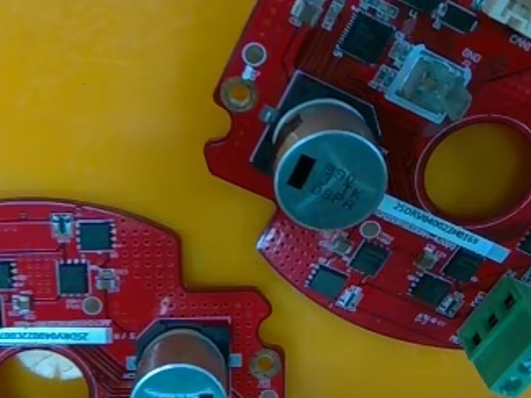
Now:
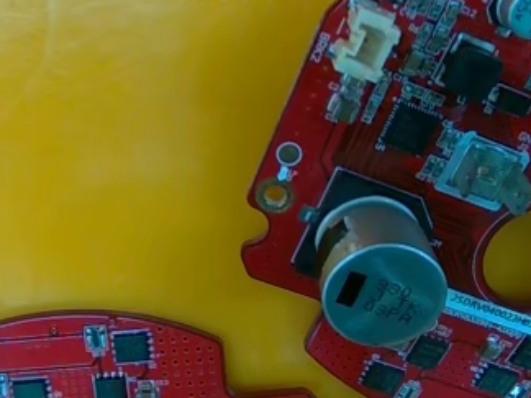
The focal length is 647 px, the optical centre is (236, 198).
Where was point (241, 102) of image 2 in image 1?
[214, 6]
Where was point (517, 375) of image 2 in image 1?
[449, 286]
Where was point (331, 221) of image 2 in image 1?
[289, 118]
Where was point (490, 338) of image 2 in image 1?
[427, 247]
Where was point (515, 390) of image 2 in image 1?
[447, 301]
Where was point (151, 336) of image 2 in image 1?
[114, 227]
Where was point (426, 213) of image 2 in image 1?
[376, 120]
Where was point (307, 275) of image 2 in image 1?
[263, 173]
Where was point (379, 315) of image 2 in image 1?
[325, 199]
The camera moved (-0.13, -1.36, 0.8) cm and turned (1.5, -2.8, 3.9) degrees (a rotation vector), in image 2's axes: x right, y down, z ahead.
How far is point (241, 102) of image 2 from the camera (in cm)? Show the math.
Match in image 1: (214, 6)
Lens distortion: small
Corrected for the turn = (214, 6) rotated by (-1.5, 2.8, -3.9) degrees = (233, 25)
Parallax in y = 25 − 102 = -77 px
Pixels from centre = 25 − 198 = -173 px
Depth = (focal length × move down − pixels from centre × move ahead) / parallax = (647 × (-1.36) − (-173) × 0.8) / (-77) = (-879.92 − (-138.4)) / (-77) = -741.52 / (-77) = 9.6 cm
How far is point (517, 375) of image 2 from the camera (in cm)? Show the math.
Match in image 1: (449, 286)
Lens distortion: small
Corrected for the turn = (449, 286) rotated by (-1.5, 2.8, -3.9) degrees = (492, 289)
Parallax in y = 289 − 375 = -86 px
Pixels from centre = 289 − 198 = 91 px
Depth = (focal length × move down − pixels from centre × move ahead) / parallax = (647 × (-1.36) − 91 × 0.8) / (-86) = (-879.92 − 72.8) / (-86) = -952.72 / (-86) = 11.1 cm
